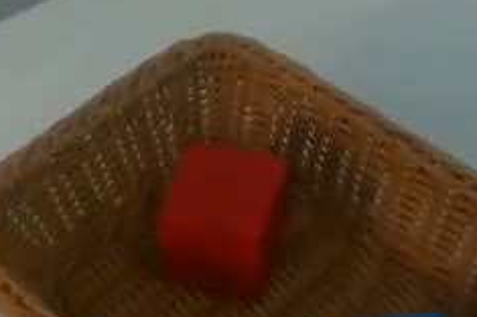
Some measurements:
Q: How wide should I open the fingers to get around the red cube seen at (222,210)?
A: 5.2 centimetres
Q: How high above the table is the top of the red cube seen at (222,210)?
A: 6.5 centimetres
